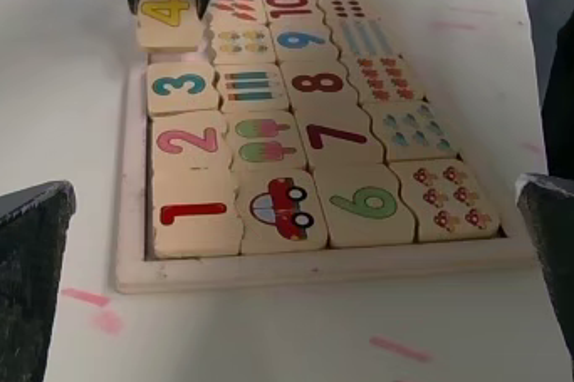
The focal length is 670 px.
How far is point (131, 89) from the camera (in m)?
0.277
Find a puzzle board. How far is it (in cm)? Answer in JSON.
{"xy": [292, 156], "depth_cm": 23.7}
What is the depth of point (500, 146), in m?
0.253
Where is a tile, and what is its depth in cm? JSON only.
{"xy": [366, 215], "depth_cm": 21.4}
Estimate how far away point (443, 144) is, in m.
0.247
